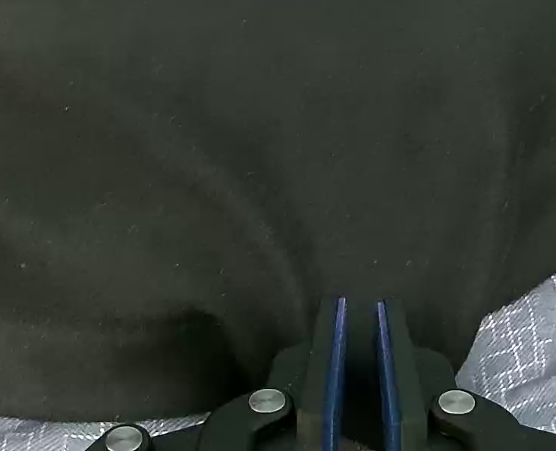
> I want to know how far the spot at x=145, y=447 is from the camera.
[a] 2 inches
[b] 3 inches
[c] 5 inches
[b] 3 inches
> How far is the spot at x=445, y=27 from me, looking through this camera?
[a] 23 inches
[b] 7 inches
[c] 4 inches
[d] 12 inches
[b] 7 inches
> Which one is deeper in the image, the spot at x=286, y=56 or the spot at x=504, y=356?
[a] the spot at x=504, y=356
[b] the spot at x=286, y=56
[b] the spot at x=286, y=56
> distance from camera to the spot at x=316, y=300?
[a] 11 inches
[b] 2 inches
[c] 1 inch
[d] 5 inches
[d] 5 inches
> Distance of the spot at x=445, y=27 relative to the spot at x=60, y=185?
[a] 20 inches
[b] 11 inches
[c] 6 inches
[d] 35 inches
[c] 6 inches
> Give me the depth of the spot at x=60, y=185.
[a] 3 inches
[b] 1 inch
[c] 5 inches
[c] 5 inches
